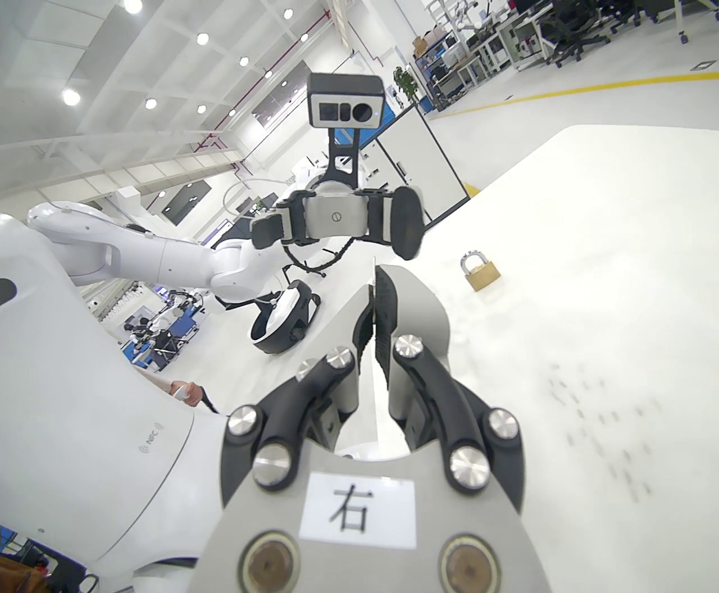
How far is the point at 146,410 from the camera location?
0.331 m

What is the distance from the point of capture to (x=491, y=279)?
1.324 feet

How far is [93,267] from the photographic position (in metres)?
0.429

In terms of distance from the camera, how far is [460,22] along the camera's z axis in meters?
4.684

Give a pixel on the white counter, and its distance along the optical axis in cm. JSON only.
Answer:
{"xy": [606, 237], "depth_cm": 32.0}

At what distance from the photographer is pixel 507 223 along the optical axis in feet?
1.572

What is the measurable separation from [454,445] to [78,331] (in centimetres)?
45.1

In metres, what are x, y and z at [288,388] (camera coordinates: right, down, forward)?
(-0.022, 0.032, 0.077)

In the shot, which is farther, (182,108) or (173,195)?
(173,195)

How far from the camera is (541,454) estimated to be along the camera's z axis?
217 millimetres

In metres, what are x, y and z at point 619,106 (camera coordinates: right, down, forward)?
(1.852, -1.247, 1.810)

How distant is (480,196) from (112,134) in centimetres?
558.2

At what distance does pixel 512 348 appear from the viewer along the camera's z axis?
306mm

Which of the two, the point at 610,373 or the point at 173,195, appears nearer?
the point at 610,373

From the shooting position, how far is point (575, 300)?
294 millimetres

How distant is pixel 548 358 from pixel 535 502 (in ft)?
0.431

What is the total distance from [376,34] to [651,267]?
719.1 cm

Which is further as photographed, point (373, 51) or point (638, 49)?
point (373, 51)
